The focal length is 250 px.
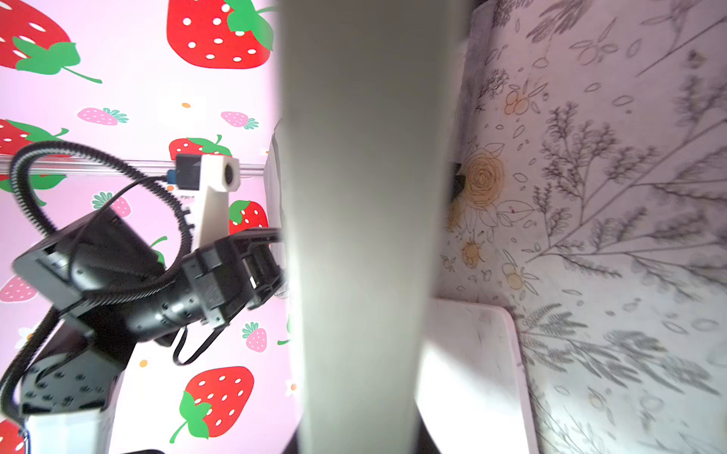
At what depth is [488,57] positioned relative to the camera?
7.20 inches

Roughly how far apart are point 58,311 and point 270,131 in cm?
62.1

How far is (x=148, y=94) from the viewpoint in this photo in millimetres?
553

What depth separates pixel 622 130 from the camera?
12.1cm

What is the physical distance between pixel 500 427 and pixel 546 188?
15.6cm

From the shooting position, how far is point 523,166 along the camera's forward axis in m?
0.164

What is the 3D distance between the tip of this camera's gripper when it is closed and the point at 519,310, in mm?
132

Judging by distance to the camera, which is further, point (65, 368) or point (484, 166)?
point (65, 368)

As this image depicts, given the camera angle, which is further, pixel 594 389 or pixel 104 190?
pixel 104 190

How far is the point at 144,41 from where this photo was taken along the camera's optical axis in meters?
0.445

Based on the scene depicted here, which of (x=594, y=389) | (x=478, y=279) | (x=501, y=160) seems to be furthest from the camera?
(x=478, y=279)

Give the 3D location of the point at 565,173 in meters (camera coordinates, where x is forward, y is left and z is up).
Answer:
(0.143, -0.116, 0.026)

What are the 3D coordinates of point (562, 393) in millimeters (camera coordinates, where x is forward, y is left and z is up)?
(150, -120, -94)

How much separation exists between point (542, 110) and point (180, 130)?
0.802 m

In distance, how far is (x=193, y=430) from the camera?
69.6cm

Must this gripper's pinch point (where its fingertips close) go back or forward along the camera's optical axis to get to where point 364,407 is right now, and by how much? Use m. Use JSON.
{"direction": "back", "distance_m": 0.039}

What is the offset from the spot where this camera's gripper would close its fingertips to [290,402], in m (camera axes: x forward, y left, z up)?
(0.706, 0.216, -0.477)

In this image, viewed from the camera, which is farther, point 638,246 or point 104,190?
point 104,190

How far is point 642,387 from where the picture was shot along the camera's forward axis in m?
0.120

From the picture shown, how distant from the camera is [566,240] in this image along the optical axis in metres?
0.144

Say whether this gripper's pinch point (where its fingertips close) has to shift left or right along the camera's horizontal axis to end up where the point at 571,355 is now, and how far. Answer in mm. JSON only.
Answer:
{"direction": "right", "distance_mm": 121}

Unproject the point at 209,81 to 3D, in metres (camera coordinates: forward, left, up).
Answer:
(0.547, 0.320, 0.282)

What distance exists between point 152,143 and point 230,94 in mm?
313

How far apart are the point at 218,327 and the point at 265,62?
504mm

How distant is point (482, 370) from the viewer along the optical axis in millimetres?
190

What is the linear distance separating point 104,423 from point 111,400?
0.029 metres

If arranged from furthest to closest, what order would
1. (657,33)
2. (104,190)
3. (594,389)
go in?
1. (104,190)
2. (594,389)
3. (657,33)
